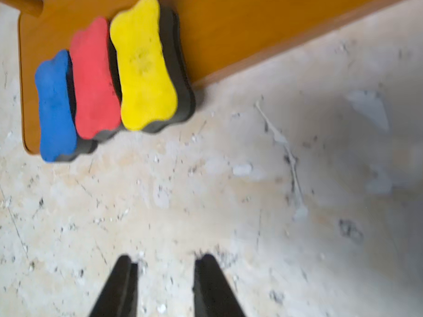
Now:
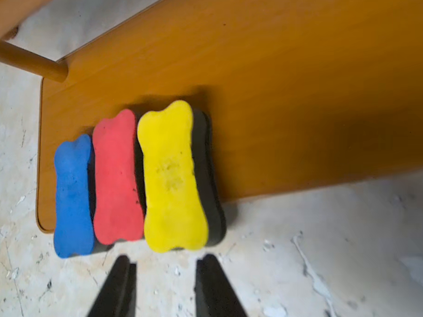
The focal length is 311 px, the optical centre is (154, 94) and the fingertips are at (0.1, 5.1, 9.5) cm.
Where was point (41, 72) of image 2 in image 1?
[17, 4]
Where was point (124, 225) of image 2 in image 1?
[103, 116]
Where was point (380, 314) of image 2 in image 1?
[330, 145]
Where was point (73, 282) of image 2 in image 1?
[62, 194]
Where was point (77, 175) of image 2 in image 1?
[57, 87]
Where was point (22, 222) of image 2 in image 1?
[11, 155]
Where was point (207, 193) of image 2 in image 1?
[175, 70]
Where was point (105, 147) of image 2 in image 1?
[81, 55]
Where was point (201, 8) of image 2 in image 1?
out of view
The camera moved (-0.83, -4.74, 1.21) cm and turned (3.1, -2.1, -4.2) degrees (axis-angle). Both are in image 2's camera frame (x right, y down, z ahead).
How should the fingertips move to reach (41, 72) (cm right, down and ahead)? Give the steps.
Match in image 1: (17, 4)
Lens distortion: small, but non-square pixels can throw off triangulation
Estimated depth ~ 25.8 cm
Right of the camera = (x - centre x) * depth / focal length = (41 - 154) * 25.8 / 311 = -9.4 cm
Down from the camera = (y - centre y) * depth / focal length = (72 - 94) * 25.8 / 311 = -1.8 cm
From the fingertips = (right, down, depth) - fingertips = (-9.4, -1.8, 25.8) - (0.1, 5.1, 9.5) = (-9.5, -6.9, 16.3) cm
Is that point where the fingertips would close? no
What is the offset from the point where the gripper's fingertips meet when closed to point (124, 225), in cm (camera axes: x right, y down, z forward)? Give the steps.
Match in image 1: (103, 116)
Lens distortion: small, but non-square pixels can throw off triangulation
Estimated depth ~ 17.1 cm
Right of the camera ~ -1.7 cm
Down from the camera ~ 6.7 cm
From the fingertips = (right, down, depth) - fingertips = (-1.7, 6.7, 17.1) - (0.1, 5.1, 9.5) = (-1.8, 1.6, 7.6) cm
Is that point where the fingertips would close? no
